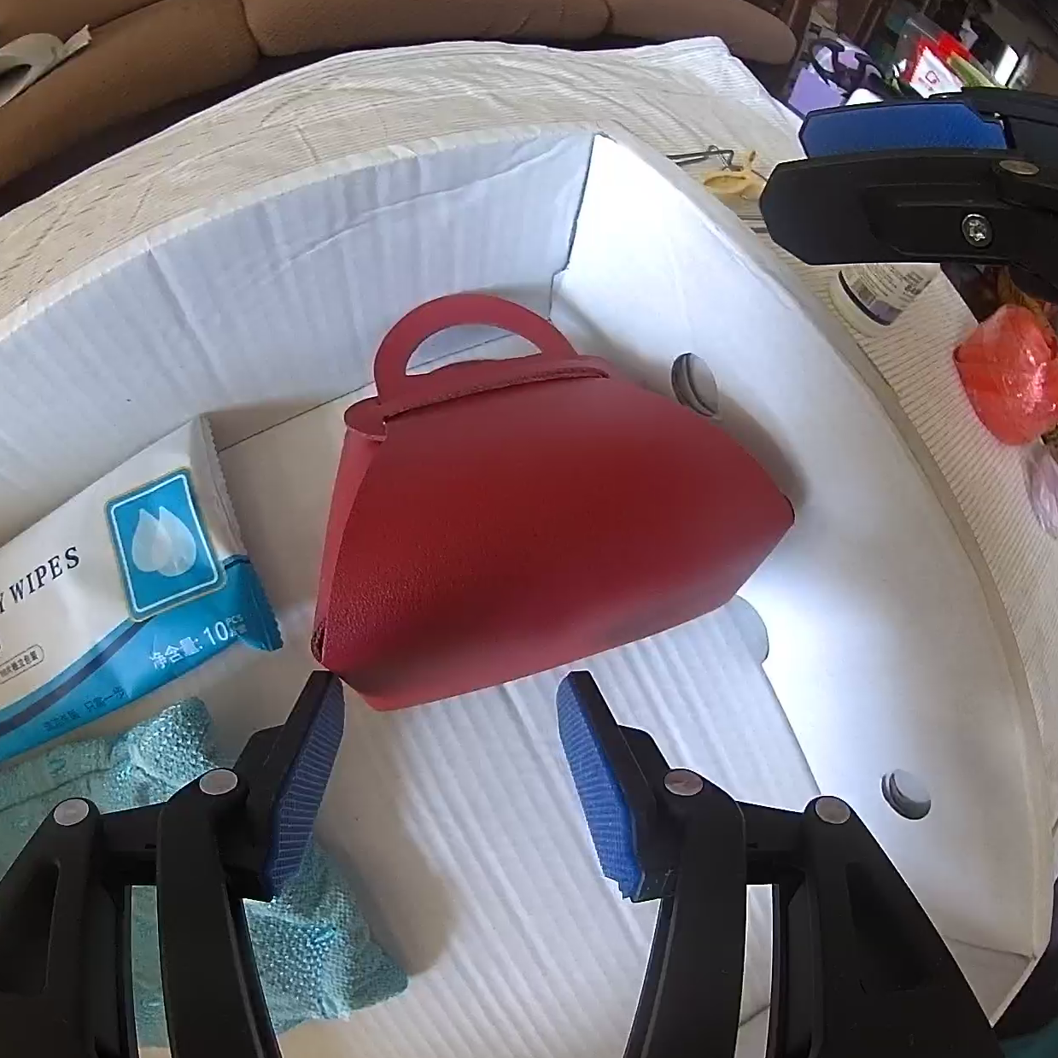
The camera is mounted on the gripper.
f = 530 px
Operator: Give your best guess for how wide the small red leather handbag is. Report lengths in centimeters. Number only.
Robot: 9.8
Operator: Give the depth of the white corrugated box at <248, 311> relative to the camera. Report lengths in centimeters. Number only.
Robot: 13.9
